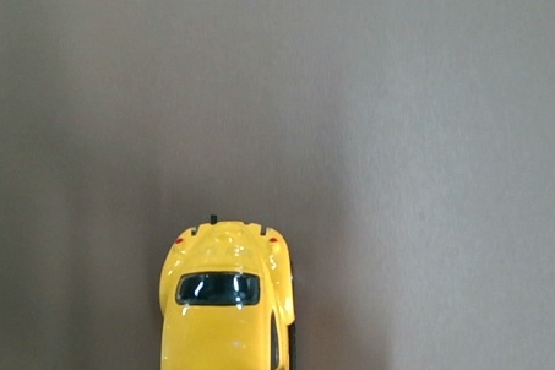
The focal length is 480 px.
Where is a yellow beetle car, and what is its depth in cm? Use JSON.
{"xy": [227, 290], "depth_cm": 14.1}
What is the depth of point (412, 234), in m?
0.168
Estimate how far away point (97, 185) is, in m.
0.182
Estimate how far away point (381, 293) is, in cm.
17.0
